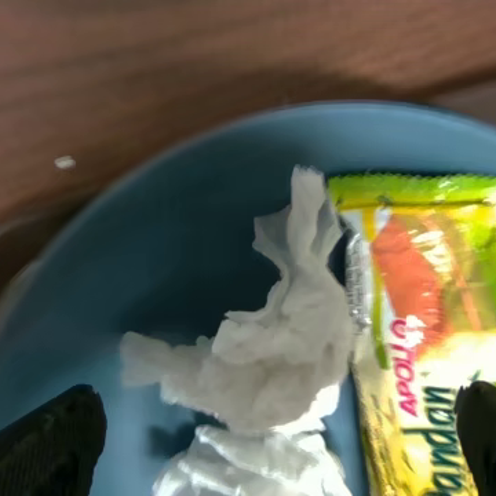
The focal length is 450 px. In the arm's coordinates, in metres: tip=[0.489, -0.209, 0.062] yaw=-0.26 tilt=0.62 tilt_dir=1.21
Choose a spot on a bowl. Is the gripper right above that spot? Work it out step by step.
Bowl: pixel (150, 266)
Spot straight below the gripper: (266, 386)
Error right in the image ≈ -0.036 m
Error up in the image ≈ 0.035 m
Image right, in the arm's axes = (cos(yaw), sin(yaw)) = (cos(-0.26), sin(-0.26)) = (0.966, -0.257)
Image up, in the arm's axes = (-sin(yaw), cos(yaw)) = (0.257, 0.966)
Move = error right × image right + error up × image up = -0.036 × (0.966, -0.257) + 0.035 × (0.257, 0.966) = (-0.026, 0.043) m
Goal = tip + move = (0.489, -0.209) + (-0.026, 0.043) = (0.463, -0.166) m
Length of the move = √((-0.026)² + 0.043²) = 0.050 m
Lined up (within 0.02 m)? 0.050 ≥ 0.02, so no
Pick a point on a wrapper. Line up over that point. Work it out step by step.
Wrapper: pixel (431, 247)
Spot straight below the gripper: (266, 386)
Error right in the image ≈ 0.053 m
Error up in the image ≈ 0.042 m
Image right, in the arm's axes = (cos(yaw), sin(yaw)) = (cos(-0.26), sin(-0.26)) = (0.966, -0.257)
Image up, in the arm's axes = (-sin(yaw), cos(yaw)) = (0.257, 0.966)
Move = error right × image right + error up × image up = 0.053 × (0.966, -0.257) + 0.042 × (0.257, 0.966) = (0.062, 0.027) m
Goal = tip + move = (0.489, -0.209) + (0.062, 0.027) = (0.551, -0.182) m
Length of the move = √(0.062² + 0.027²) = 0.068 m
Lined up already (within 0.02 m)? 0.068 ≥ 0.02, so no
